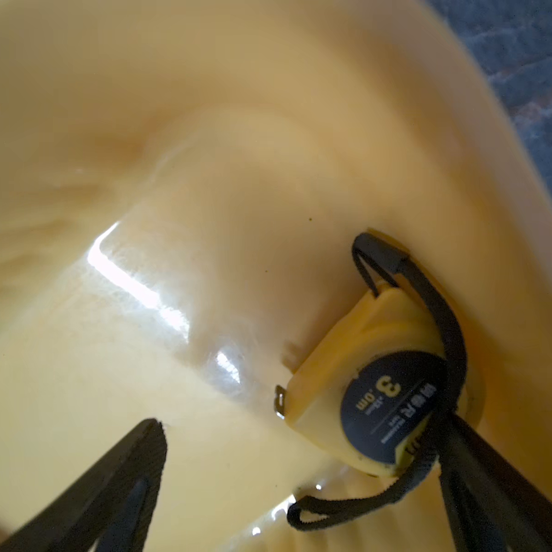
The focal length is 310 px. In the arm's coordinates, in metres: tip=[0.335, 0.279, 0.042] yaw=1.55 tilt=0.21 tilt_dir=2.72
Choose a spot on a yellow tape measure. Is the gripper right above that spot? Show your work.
Yellow tape measure: pixel (383, 405)
Where the gripper would land: (298, 434)
Gap right in the picture ≈ 0.026 m
Gap up in the picture ≈ 0.012 m
Picture right, in the arm's axes = (cos(yaw), sin(yaw)) = (cos(1.55), sin(1.55)) = (0.021, 1.000)
Picture up, in the arm's axes = (-sin(yaw), cos(yaw)) = (-1.000, 0.021)
Move = gap right × picture right + gap up × picture up = 0.026 × (0.021, 1.000) + 0.012 × (-1.000, 0.021) = (-0.011, 0.026) m
New position = tip + move = (0.335, 0.279) + (-0.011, 0.026) = (0.324, 0.305) m
Length of the move = √((-0.011)² + 0.026²) = 0.028 m
Lined up (within 0.02 m)? 0.028 ≥ 0.02, so no
